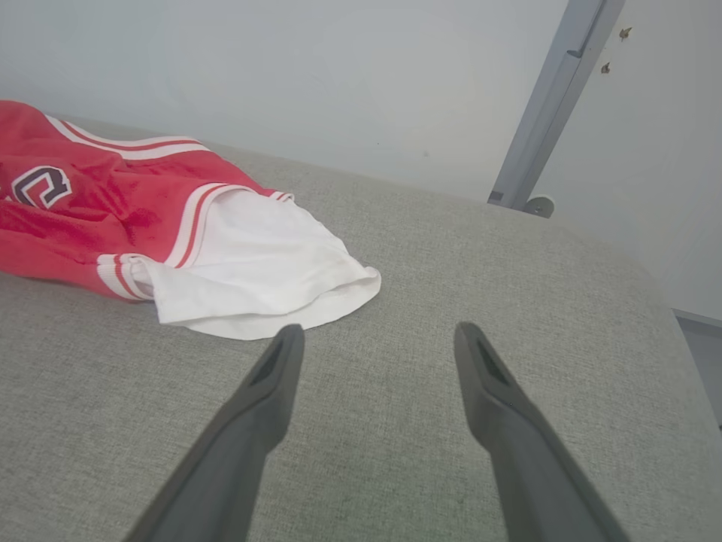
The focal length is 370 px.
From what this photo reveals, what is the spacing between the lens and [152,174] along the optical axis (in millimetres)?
275

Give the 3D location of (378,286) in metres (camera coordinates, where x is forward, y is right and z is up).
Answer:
(0.241, 0.011, -0.010)

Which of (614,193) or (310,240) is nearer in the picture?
(310,240)

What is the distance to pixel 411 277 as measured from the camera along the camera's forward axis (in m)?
0.256

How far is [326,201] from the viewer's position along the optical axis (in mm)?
300

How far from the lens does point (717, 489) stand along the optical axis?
201 mm

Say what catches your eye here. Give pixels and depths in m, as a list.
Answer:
- bare pale wall [266,59]: 0.401 m

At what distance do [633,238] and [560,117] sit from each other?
24.9 centimetres

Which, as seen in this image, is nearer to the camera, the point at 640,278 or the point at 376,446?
the point at 376,446

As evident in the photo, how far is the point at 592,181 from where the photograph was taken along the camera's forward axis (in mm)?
504

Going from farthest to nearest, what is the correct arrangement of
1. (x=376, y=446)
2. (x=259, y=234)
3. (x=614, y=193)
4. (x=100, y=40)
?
(x=614, y=193), (x=100, y=40), (x=259, y=234), (x=376, y=446)

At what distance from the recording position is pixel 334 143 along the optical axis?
1.509 ft

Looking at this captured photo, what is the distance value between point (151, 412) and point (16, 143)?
229 millimetres

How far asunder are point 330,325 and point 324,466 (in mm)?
76

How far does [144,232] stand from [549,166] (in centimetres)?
49.0

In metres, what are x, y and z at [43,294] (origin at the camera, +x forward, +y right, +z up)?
(0.225, -0.194, -0.014)

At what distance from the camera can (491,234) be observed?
303 millimetres

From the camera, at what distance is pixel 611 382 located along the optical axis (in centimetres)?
23.0
